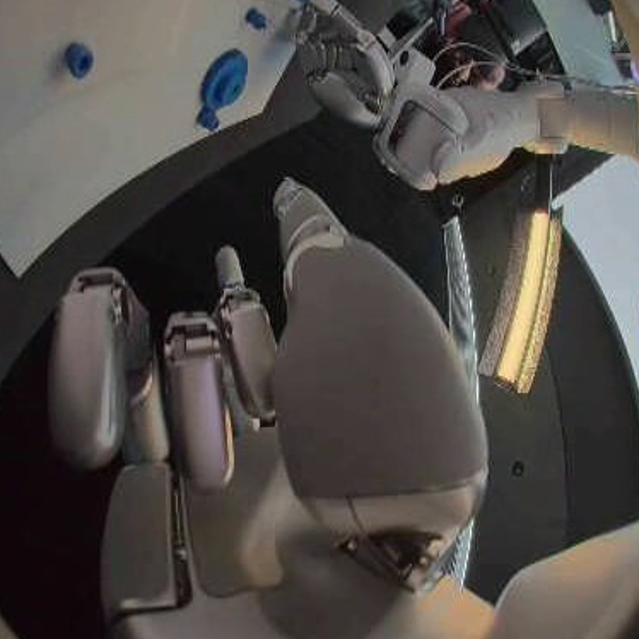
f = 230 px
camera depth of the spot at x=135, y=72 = 8.8 cm
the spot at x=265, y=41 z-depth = 18.0 cm
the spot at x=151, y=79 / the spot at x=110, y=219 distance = 14.2 cm
